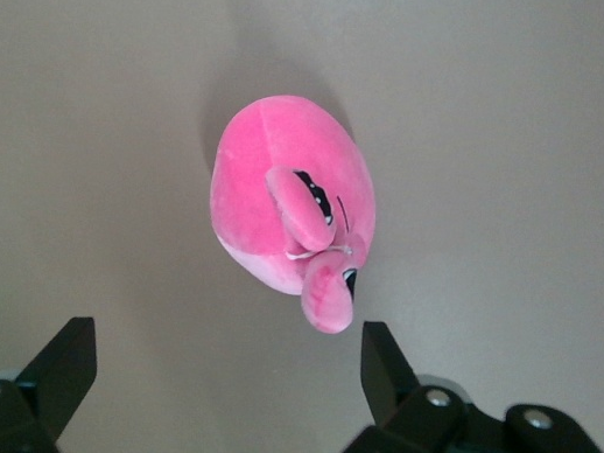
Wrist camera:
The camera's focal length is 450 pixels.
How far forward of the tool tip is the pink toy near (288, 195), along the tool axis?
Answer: About 5.2 inches.
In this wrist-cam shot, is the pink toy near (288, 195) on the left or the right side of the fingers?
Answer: Pretty sure it's right.
